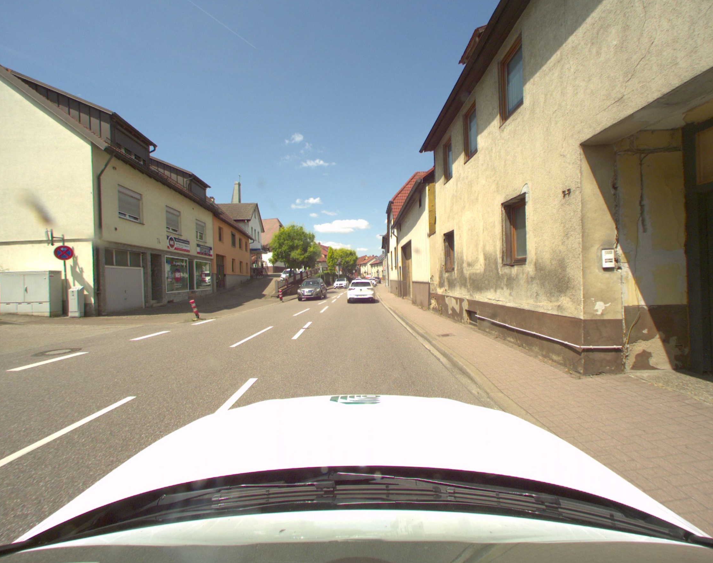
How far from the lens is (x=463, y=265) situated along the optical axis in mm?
8424

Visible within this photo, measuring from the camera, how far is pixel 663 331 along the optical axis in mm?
4187

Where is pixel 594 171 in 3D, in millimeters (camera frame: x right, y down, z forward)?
(3163, -1442, 4159)

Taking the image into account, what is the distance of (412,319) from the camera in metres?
10.5

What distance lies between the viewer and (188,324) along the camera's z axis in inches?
464

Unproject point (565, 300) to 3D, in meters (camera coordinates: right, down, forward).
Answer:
(2.97, 0.27, 4.47)

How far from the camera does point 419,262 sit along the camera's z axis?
1437 cm

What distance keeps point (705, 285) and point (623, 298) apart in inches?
34.1

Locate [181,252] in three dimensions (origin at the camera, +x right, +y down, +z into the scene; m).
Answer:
(-11.27, -1.81, 19.63)

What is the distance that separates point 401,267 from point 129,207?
15469 mm

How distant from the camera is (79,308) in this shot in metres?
12.1

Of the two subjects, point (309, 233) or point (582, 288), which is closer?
point (582, 288)

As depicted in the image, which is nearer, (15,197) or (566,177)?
(566,177)

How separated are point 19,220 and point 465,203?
17.1 m

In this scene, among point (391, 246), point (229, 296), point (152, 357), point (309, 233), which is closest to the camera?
point (152, 357)

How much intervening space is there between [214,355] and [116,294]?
443 inches

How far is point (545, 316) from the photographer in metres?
4.93

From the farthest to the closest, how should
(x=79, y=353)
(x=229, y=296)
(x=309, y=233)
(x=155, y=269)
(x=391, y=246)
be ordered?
(x=309, y=233), (x=391, y=246), (x=229, y=296), (x=155, y=269), (x=79, y=353)

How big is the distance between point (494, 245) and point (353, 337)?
3.95 metres

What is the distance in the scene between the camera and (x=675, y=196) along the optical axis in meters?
4.15

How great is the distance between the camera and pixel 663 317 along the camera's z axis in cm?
417

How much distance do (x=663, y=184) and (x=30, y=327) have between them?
54.7ft

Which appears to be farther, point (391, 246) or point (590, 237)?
point (391, 246)
